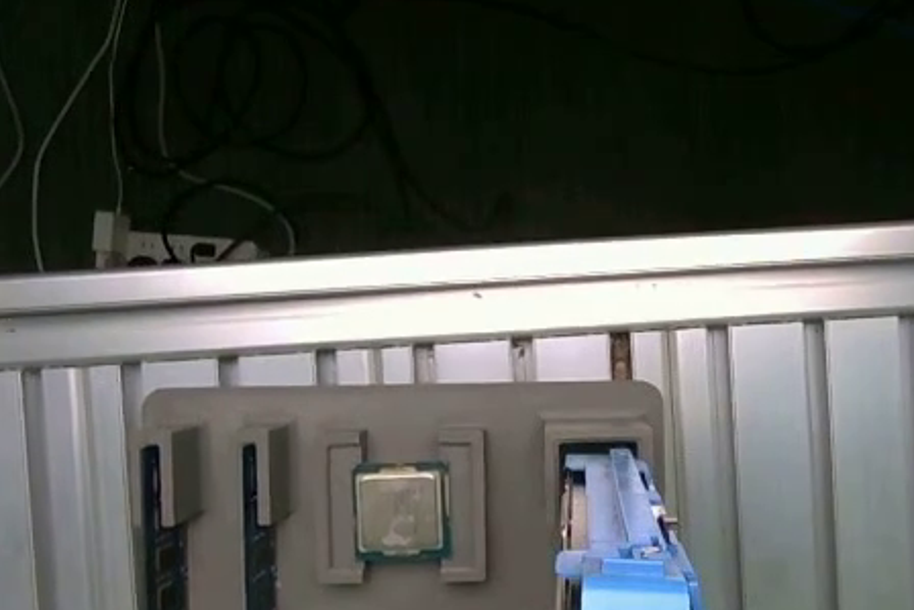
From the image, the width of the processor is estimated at 4 cm.
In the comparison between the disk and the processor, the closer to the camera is the disk.
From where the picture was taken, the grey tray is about 32 cm away.
